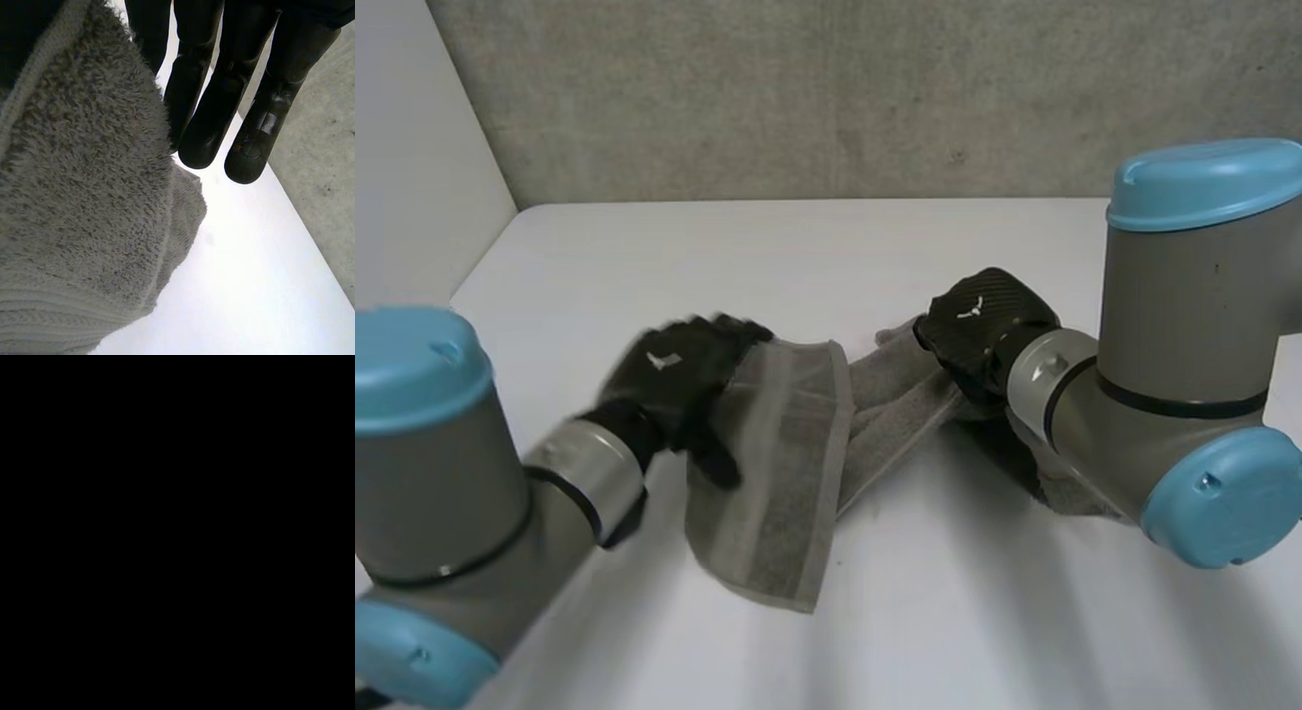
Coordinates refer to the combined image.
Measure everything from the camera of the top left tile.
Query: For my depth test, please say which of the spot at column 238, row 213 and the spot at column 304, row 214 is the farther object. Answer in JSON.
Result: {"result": "spot at column 304, row 214"}
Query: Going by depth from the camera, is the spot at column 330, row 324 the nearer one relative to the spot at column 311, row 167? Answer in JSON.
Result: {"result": true}
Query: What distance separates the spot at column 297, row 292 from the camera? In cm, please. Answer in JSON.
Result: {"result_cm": 49.2}
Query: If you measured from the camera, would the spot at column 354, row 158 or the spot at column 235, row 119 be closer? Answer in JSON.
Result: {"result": "spot at column 354, row 158"}
